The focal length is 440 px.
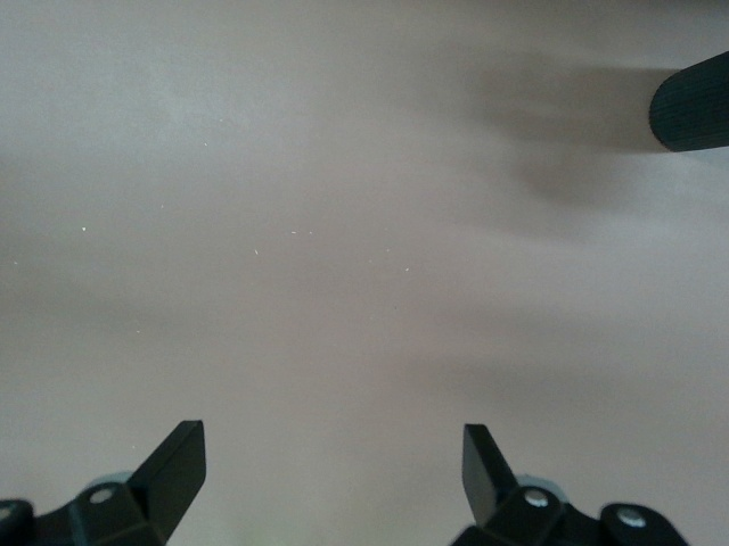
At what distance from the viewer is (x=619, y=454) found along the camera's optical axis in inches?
24.24

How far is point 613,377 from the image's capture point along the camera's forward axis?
23.36 inches

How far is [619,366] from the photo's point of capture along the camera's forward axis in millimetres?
591

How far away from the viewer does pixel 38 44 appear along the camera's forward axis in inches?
20.13

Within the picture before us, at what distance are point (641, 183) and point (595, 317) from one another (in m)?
0.179

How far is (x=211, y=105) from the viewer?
20.64 inches

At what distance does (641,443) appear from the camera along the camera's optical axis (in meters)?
0.612

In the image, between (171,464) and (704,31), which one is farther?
(704,31)

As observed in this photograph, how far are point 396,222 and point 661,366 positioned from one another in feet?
1.343

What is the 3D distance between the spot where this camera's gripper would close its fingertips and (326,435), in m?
0.476

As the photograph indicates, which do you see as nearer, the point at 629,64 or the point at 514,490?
the point at 514,490

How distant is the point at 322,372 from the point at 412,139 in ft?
1.056

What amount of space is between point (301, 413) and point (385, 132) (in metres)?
0.386

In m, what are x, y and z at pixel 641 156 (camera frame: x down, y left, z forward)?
(-0.146, -0.338, 0.537)

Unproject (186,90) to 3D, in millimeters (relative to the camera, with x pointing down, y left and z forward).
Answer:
(-220, 216, 521)

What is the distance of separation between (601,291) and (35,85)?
744 mm

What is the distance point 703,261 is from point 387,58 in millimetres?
475

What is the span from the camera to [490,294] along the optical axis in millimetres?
570

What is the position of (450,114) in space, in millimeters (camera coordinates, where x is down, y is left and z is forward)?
(-193, -100, 527)

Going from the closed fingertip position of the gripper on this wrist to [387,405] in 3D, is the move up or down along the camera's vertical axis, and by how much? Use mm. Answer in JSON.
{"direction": "down", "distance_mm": 119}

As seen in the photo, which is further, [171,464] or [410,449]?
[410,449]

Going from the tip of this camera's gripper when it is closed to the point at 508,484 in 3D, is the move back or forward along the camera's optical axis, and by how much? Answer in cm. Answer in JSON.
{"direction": "back", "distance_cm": 4.9}

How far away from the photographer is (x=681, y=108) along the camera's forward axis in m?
0.461

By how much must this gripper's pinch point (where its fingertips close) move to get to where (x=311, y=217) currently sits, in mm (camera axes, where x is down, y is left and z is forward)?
(-131, 59, 387)

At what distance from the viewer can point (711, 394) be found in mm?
598
